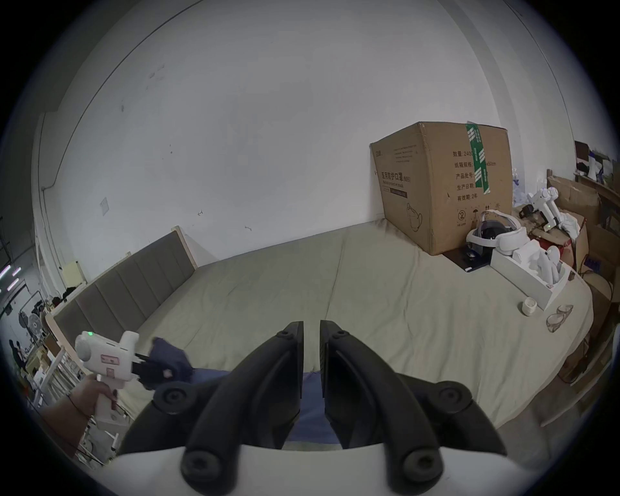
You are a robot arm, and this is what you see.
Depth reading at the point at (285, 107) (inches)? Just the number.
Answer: 36.3
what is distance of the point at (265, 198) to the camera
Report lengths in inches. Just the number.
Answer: 45.6
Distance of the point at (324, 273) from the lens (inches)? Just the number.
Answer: 28.9
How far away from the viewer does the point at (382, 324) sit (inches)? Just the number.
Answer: 16.5
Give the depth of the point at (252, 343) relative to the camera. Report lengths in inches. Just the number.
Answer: 18.5
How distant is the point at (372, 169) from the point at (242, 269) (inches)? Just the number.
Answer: 39.8
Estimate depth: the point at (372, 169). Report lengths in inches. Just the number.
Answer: 41.9
